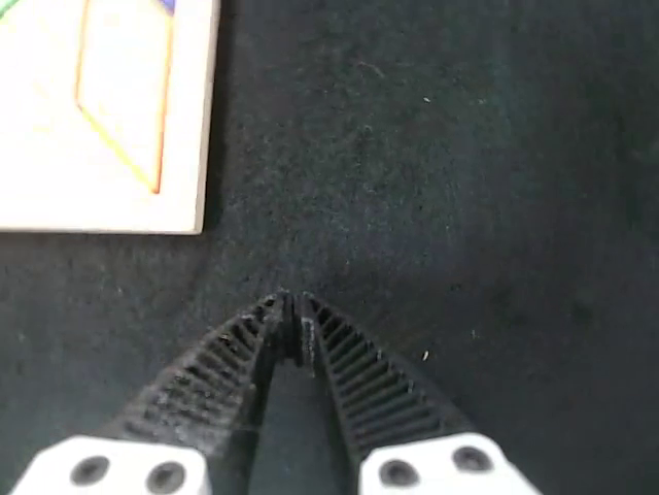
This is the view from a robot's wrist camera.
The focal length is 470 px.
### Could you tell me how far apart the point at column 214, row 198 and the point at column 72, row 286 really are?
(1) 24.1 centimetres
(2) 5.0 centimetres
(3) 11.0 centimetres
2

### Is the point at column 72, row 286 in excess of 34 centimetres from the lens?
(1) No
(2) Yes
1

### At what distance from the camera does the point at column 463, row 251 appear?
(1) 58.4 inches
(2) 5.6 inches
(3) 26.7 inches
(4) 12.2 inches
2

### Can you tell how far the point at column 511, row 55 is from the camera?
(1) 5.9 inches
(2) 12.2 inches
1

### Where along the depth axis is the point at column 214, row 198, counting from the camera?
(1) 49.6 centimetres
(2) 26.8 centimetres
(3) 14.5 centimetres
3

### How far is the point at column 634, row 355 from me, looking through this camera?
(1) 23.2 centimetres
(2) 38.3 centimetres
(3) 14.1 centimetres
3

